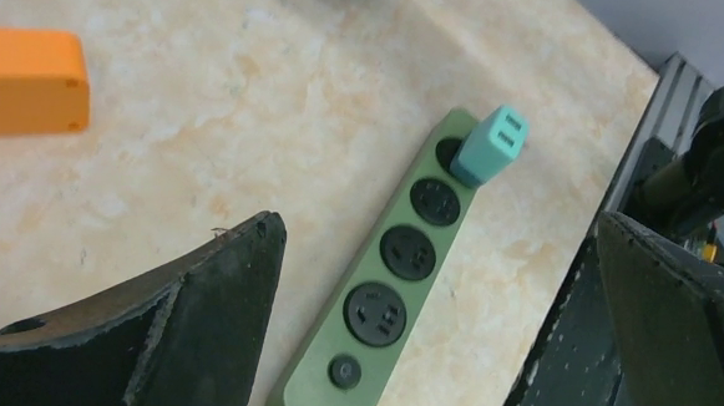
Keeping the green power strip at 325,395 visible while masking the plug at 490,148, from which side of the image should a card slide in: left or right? right
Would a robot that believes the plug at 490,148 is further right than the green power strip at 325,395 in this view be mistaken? no
